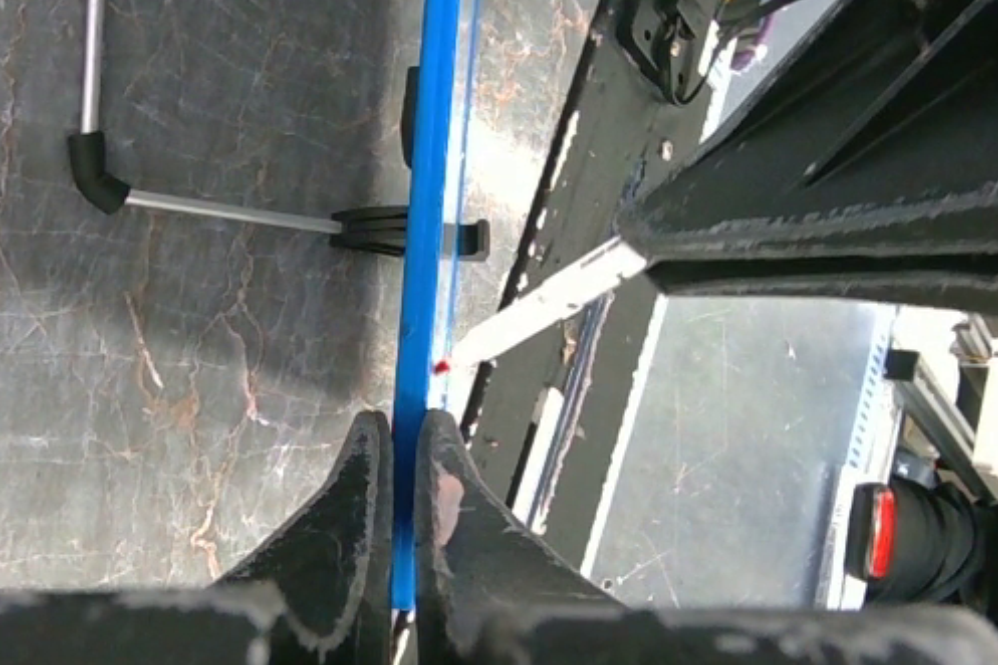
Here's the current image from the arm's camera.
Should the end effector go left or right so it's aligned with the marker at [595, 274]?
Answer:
Right.
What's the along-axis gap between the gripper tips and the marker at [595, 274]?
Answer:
About 0.053 m.
